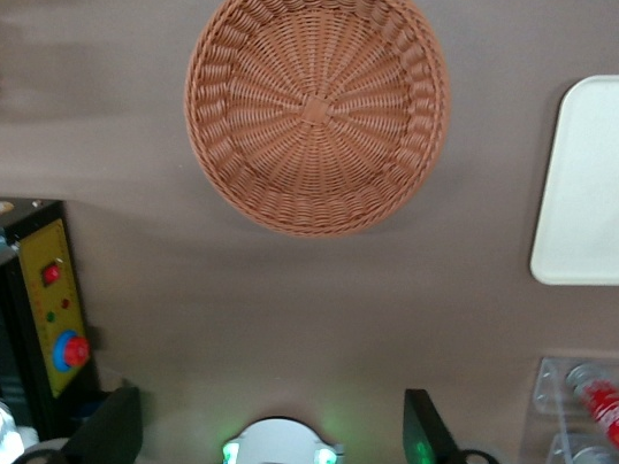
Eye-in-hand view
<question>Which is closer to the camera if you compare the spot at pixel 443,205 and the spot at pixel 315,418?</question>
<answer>spot at pixel 443,205</answer>
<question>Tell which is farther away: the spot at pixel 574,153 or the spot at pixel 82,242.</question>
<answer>spot at pixel 82,242</answer>
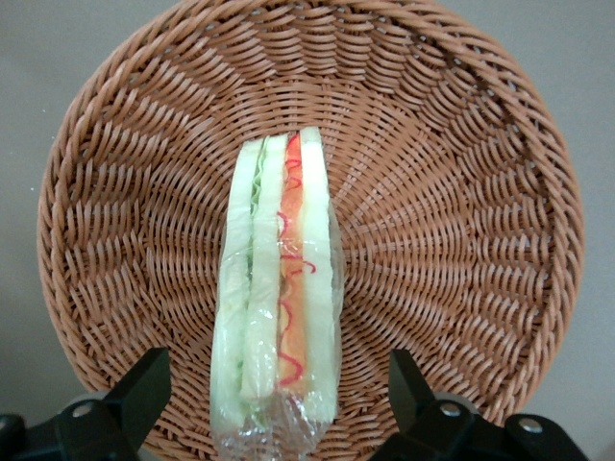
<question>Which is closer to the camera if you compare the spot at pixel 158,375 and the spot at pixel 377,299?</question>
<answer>spot at pixel 158,375</answer>
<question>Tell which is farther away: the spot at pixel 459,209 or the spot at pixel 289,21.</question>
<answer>spot at pixel 459,209</answer>
